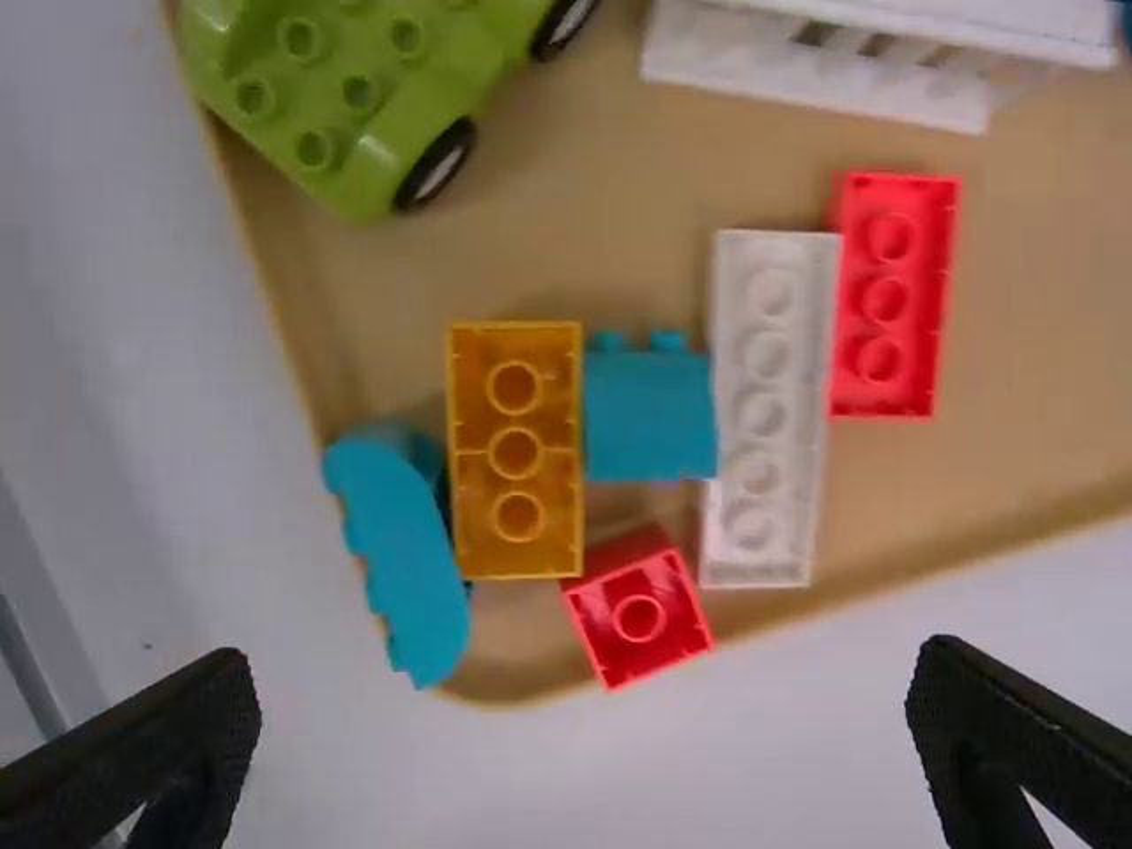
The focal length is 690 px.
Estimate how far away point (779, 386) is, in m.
0.184
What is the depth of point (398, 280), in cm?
18.1
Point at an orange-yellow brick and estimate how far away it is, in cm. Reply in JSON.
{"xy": [469, 374], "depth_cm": 16.9}
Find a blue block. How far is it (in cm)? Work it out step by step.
Position in the image: (650, 416)
Opposite edges: (584, 407), (715, 407)
Apparent size = 715 − 584 = 131 px
True size ≈ 3.1 cm
Depth = focal length × true size ÷ apparent size = 690 × 3.1 ÷ 131 = 16.3 cm
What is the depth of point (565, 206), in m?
0.182
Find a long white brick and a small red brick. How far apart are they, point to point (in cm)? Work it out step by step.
Long white brick: at (764, 407), depth ≈ 18.5 cm
Small red brick: at (637, 611), depth ≈ 18.7 cm
Gap across the image ≈ 6.5 cm
Depth gap = 18.7 − 18.5 = 0.2 cm
Distance = √(gap across the image² + depth gap²) = √(6.5² + 0.2²) = 6.5 cm
